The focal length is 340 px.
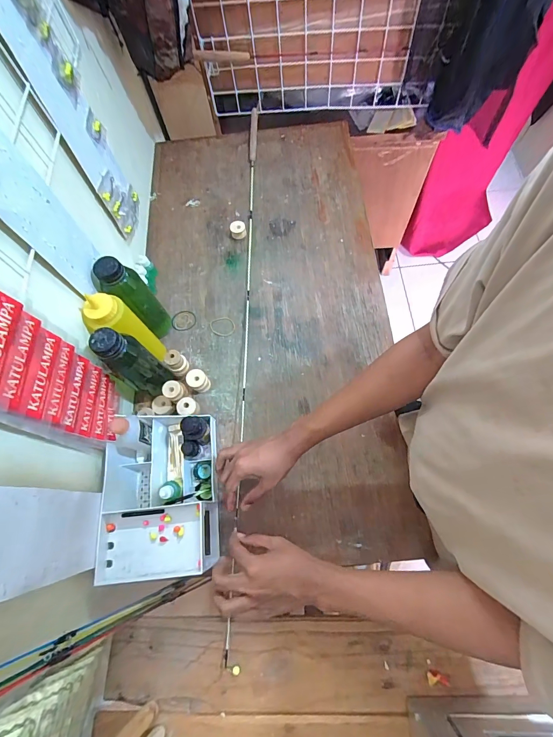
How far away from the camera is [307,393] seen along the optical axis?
64.1cm

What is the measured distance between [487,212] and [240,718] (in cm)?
205.4

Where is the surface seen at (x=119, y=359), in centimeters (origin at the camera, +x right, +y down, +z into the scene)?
(-23.0, -1.3, 51.7)

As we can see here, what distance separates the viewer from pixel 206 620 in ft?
1.46

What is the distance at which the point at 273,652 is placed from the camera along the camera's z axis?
0.42 meters

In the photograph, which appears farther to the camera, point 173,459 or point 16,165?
point 173,459

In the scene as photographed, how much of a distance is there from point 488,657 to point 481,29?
3.464 ft

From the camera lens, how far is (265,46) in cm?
80.1

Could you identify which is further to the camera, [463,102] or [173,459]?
[463,102]

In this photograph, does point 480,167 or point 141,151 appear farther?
point 480,167

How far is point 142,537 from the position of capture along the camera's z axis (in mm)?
484

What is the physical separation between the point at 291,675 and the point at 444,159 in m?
1.75

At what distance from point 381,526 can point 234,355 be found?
1.289ft

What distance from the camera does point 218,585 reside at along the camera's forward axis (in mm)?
411

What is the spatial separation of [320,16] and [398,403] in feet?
2.89

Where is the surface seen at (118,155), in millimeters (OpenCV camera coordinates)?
(-306, -414, 684)

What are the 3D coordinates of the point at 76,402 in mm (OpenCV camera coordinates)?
(-252, 44, 444)

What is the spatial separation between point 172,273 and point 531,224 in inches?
25.76

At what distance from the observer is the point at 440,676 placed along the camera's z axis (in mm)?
393

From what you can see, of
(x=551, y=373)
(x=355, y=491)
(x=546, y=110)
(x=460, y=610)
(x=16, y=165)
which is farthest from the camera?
(x=546, y=110)

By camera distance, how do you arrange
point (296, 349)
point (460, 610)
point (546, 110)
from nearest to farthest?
point (460, 610) → point (296, 349) → point (546, 110)

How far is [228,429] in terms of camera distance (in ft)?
2.00

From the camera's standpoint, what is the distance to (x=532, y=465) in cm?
23.5
